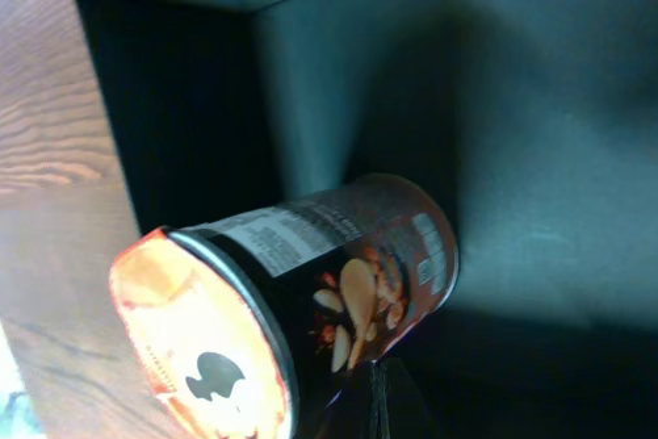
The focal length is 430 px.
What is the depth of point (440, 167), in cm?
17.0
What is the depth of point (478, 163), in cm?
16.1
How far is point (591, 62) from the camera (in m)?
0.13
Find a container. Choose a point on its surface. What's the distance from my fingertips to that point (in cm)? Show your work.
Where the fingertips would meet: pixel (372, 391), depth ≈ 9.5 cm
Container: pixel (269, 296), depth ≈ 10.6 cm
Ahead = object depth - fingertip depth = 10.6 - 9.5 = 1.1 cm
Right of the fingertips ≈ -2.5 cm
Down from the fingertips ≈ -1.9 cm
Distance = sqrt(ahead^2 + right^2 + down^2) = sqrt(1.1^2 + (-2.5)^2 + (-1.9)^2) = 3.3 cm
